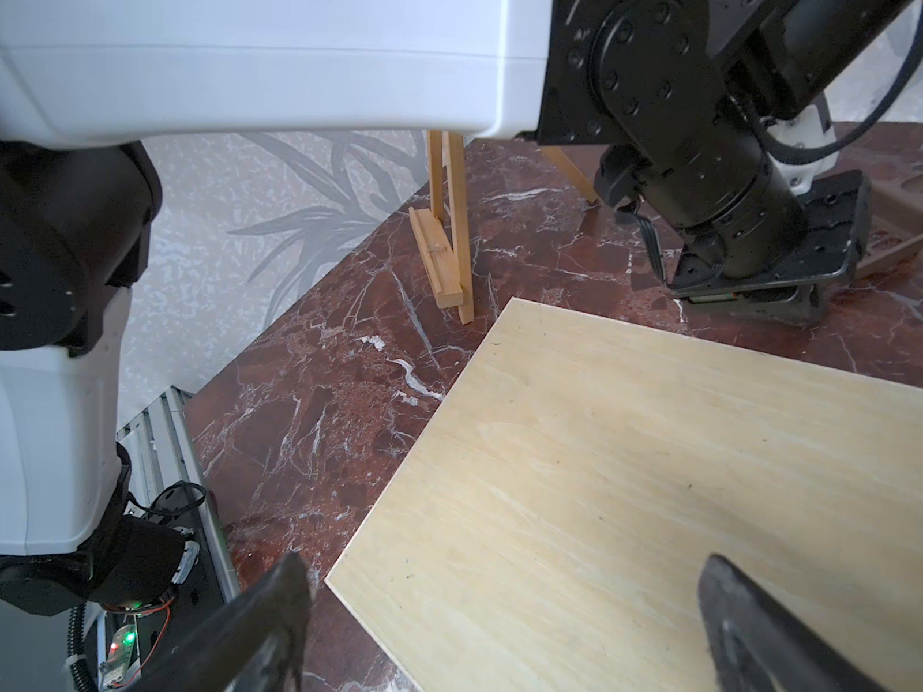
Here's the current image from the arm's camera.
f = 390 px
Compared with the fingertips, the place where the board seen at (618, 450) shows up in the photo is higher.
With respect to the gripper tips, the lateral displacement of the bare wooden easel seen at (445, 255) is 0.07 m to the left.
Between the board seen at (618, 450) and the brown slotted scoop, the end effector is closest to the board.
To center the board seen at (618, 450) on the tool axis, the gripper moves 0.09 m to the right and 0.10 m down.
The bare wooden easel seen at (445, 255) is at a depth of 0.44 m.
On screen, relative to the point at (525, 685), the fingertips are higher.
